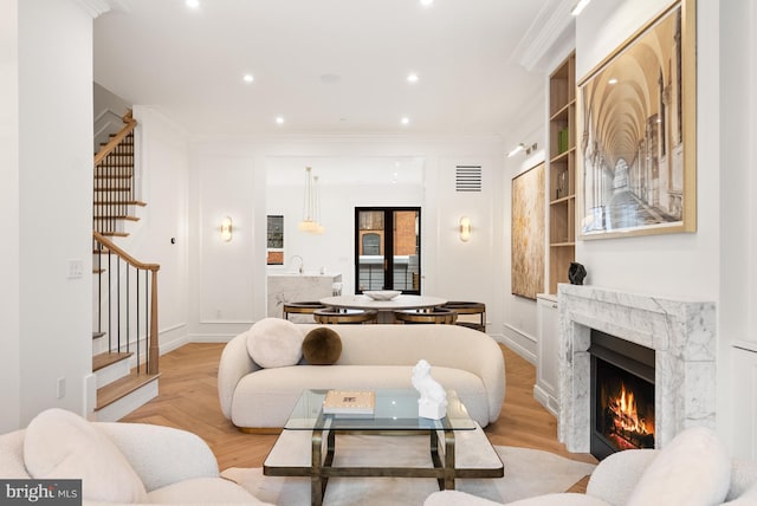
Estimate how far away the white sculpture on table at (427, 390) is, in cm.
245.3
